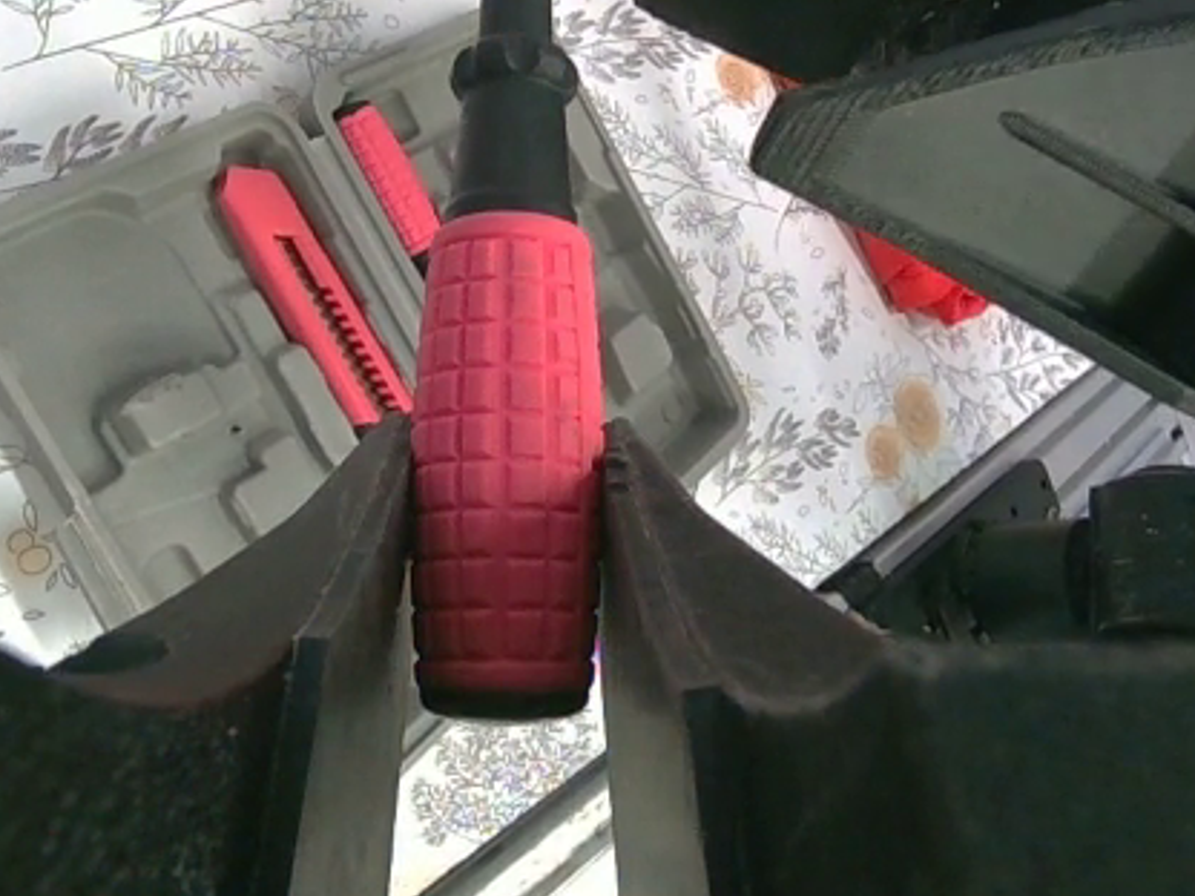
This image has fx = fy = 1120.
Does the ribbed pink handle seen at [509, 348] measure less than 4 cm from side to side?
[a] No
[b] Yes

[b] Yes

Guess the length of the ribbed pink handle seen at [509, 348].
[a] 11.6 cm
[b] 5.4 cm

[b] 5.4 cm

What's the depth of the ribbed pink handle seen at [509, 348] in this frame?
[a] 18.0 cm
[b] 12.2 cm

[b] 12.2 cm

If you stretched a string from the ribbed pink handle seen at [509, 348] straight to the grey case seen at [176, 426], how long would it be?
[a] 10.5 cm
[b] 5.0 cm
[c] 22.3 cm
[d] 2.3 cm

[c] 22.3 cm

